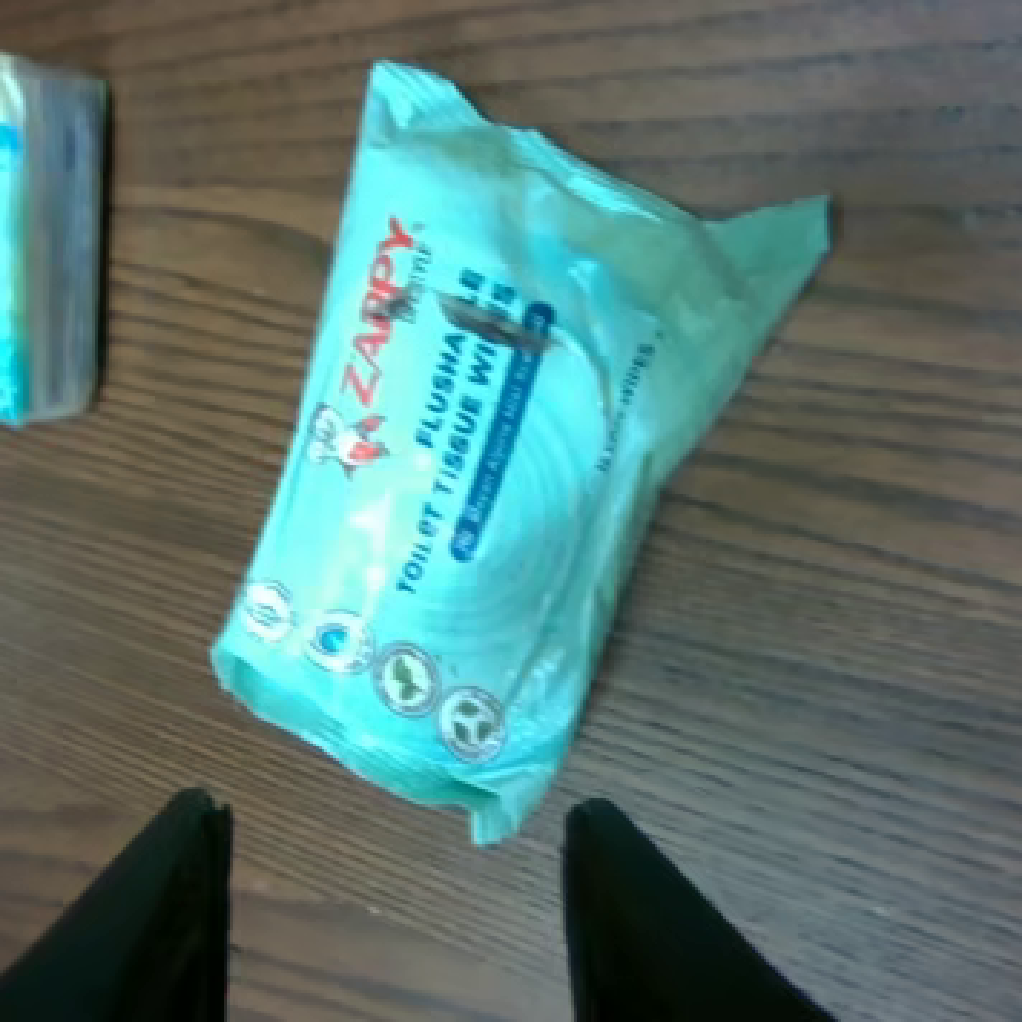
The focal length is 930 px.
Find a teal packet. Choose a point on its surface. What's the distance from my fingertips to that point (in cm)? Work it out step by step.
Where the fingertips would meet: pixel (420, 841), depth ≈ 9.5 cm
Teal packet: pixel (549, 320), depth ≈ 14.4 cm
Forward = object depth - fingertip depth = 14.4 - 9.5 = 4.9 cm
Right of the fingertips ≈ 2.0 cm
Down from the fingertips ≈ -6.3 cm
Straight-line distance = √(forward² + right² + down²) = √(4.9² + 2.0² + (-6.3)²) = 8.2 cm
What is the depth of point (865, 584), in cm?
15.8
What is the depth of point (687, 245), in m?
0.144
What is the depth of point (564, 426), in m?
0.149
